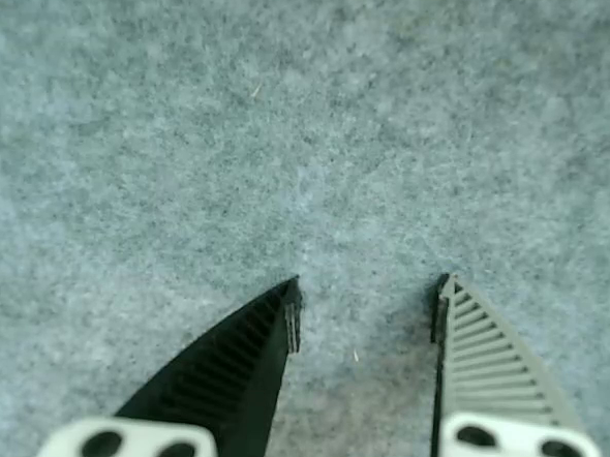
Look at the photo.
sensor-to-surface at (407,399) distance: 148 mm
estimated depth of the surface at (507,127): 128 mm
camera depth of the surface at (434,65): 124 mm
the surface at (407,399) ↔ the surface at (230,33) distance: 120 mm
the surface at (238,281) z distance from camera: 137 mm
